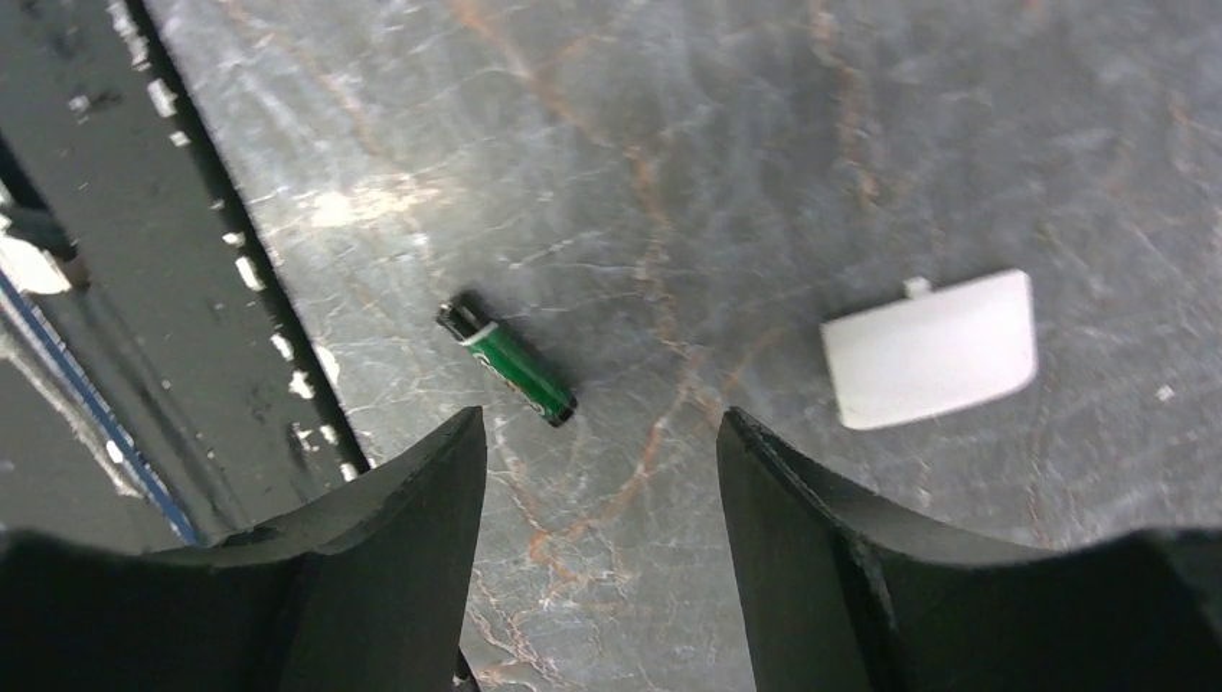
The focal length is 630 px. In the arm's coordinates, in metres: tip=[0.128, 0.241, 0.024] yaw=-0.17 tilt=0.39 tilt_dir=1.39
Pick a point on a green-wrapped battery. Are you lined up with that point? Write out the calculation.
Green-wrapped battery: pixel (507, 362)
Where the gripper would land: (601, 375)
Offset right in the image: about -0.024 m
Offset up in the image: about 0.006 m
Image right, in the arm's axes = (cos(yaw), sin(yaw)) = (cos(-0.17), sin(-0.17)) = (0.986, -0.169)
Image up, in the arm's axes = (-sin(yaw), cos(yaw)) = (0.169, 0.986)
Move = offset right * image right + offset up * image up = -0.024 * (0.986, -0.169) + 0.006 * (0.169, 0.986) = (-0.023, 0.010) m
Goal = tip + move = (0.128, 0.241) + (-0.023, 0.010) = (0.105, 0.251) m
Distance to move = sqrt((-0.023)^2 + 0.010^2) = 0.025 m
Lined up (within 0.02 m)? 0.025 >= 0.02, so no
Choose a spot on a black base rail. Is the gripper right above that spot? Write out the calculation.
Black base rail: pixel (238, 214)
Where the gripper would land: (601, 375)
Offset right in the image: about -0.086 m
Offset up in the image: about 0.044 m
Image right, in the arm's axes = (cos(yaw), sin(yaw)) = (cos(-0.17), sin(-0.17)) = (0.986, -0.169)
Image up, in the arm's axes = (-sin(yaw), cos(yaw)) = (0.169, 0.986)
Move = offset right * image right + offset up * image up = -0.086 * (0.986, -0.169) + 0.044 * (0.169, 0.986) = (-0.077, 0.058) m
Goal = tip + move = (0.128, 0.241) + (-0.077, 0.058) = (0.051, 0.299) m
Distance to move = sqrt((-0.077)^2 + 0.058^2) = 0.096 m
Lined up (within 0.02 m)? 0.096 >= 0.02, so no
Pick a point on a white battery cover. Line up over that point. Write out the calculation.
White battery cover: pixel (931, 351)
Where the gripper would land: (601, 375)
Offset right in the image: about 0.083 m
Offset up in the image: about 0.010 m
Image right, in the arm's axes = (cos(yaw), sin(yaw)) = (cos(-0.17), sin(-0.17)) = (0.986, -0.169)
Image up, in the arm's axes = (-sin(yaw), cos(yaw)) = (0.169, 0.986)
Move = offset right * image right + offset up * image up = 0.083 * (0.986, -0.169) + 0.010 * (0.169, 0.986) = (0.084, -0.004) m
Goal = tip + move = (0.128, 0.241) + (0.084, -0.004) = (0.212, 0.237) m
Distance to move = sqrt(0.084^2 + (-0.004)^2) = 0.084 m
Lined up to begin with (within 0.02 m)? 0.084 >= 0.02, so no
